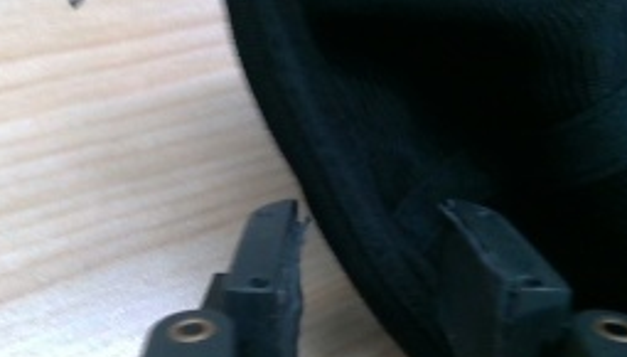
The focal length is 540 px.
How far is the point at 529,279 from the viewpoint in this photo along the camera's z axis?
0.072 meters

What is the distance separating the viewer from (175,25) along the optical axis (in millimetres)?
183

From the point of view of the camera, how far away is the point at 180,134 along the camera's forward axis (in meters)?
0.160

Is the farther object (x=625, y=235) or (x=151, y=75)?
(x=151, y=75)

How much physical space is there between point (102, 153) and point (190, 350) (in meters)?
0.103

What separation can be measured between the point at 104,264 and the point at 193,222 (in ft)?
0.082

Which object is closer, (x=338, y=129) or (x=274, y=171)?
(x=338, y=129)

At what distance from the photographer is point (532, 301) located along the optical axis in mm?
69

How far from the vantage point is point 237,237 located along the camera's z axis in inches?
5.71

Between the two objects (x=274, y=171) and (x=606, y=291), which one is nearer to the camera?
(x=606, y=291)

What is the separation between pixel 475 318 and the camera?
78 millimetres

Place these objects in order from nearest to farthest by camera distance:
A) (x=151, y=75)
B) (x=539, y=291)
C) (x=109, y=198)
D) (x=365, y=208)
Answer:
(x=539, y=291) → (x=365, y=208) → (x=109, y=198) → (x=151, y=75)

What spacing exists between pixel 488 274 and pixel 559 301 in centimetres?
1.0

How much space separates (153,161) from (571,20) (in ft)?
0.361

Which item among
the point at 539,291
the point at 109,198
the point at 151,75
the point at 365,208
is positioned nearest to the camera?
the point at 539,291

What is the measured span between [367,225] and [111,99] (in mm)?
104

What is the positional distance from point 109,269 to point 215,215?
3.1 centimetres

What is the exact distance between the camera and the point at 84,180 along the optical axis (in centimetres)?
14.5

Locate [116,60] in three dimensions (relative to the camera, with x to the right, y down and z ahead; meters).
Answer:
(-0.062, -0.037, 0.170)

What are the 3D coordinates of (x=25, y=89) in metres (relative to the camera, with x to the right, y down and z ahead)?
(-0.084, -0.026, 0.158)

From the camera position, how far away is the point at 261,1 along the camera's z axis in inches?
3.46

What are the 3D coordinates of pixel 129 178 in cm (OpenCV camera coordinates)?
(-5.1, 0.0, 14.8)

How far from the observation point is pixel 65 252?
133mm
